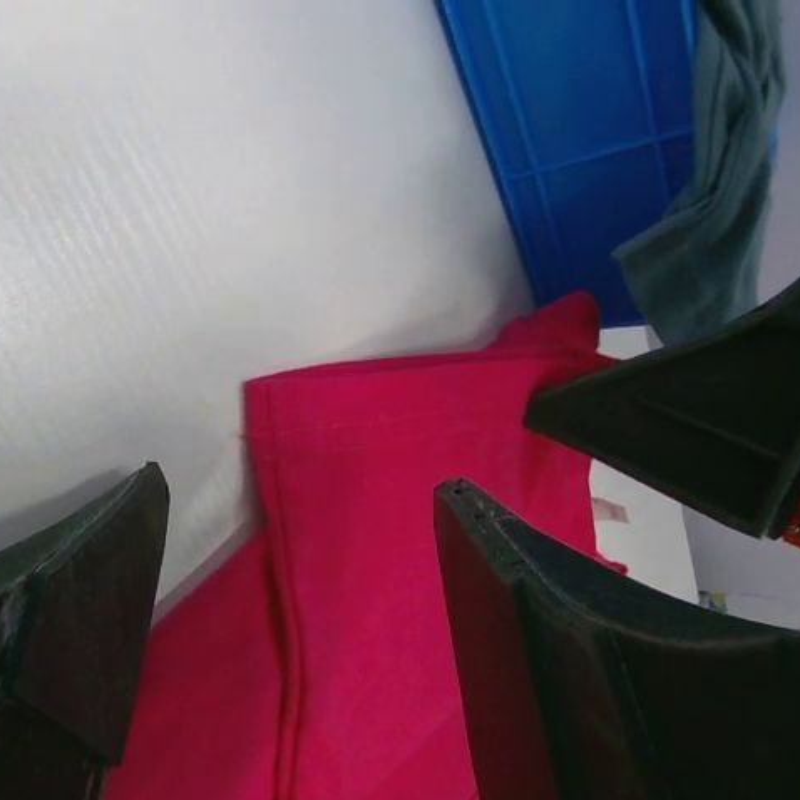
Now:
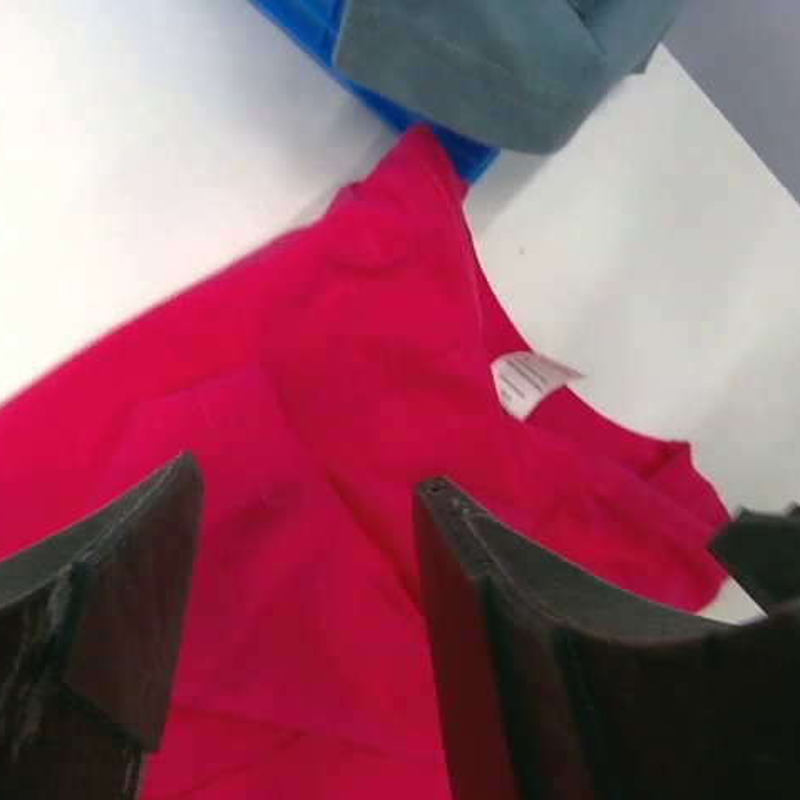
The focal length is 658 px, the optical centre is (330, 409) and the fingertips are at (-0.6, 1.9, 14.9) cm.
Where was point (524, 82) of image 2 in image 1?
[720, 325]
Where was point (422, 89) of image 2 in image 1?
[656, 299]
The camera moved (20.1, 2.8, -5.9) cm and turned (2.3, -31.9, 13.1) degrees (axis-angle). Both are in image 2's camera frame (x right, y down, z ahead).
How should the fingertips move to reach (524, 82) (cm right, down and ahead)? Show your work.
Same point in image 1: (720, 325)
Lens distortion: small
Corrected for the turn = (720, 325) rotated by (-2.3, 31.9, -13.1) degrees = (1507, 74)
Disparity in x = 1507 - 524 = 983 px
Pixels from centre = 1507 - 330 = 1177 px
Depth = (focal length * move right - pixels from centre * move ahead) / disparity = (658 * 20.1 - 1177 * (-5.9)) / 983 = (13225.8 - (-6944.3)) / 983 = 20170.1 / 983 = 20.5 cm
Right of the camera ≈ 6.1 cm
Down from the camera ≈ -10.4 cm
From the fingertips = (right, down, depth) - fingertips = (6.1, -10.4, 20.5) - (-0.6, 1.9, 14.9) = (6.7, -12.3, 5.6) cm
Between the fingers? no
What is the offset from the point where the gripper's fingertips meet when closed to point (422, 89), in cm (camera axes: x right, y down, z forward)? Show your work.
Same point in image 1: (656, 299)
Lens distortion: small
Corrected for the turn = (656, 299) rotated by (-2.3, 31.9, -13.1) degrees = (1306, 86)
Disparity in x = 1306 - 422 = 884 px
Pixels from centre = 1306 - 330 = 976 px
Depth = (focal length * move right - pixels from centre * move ahead) / disparity = (658 * 20.1 - 976 * (-5.9)) / 884 = (13225.8 - (-5758.4)) / 884 = 18984.2 / 884 = 21.5 cm
Right of the camera = (x - centre x) * depth / focal length = (422 - 330) * 21.5 / 658 = 3.0 cm
Down from the camera = (y - centre y) * depth / focal length = (89 - 409) * 21.5 / 658 = -10.5 cm
From the fingertips = (right, down, depth) - fingertips = (3.0, -10.5, 21.5) - (-0.6, 1.9, 14.9) = (3.6, -12.4, 6.6) cm
Between the fingers? no
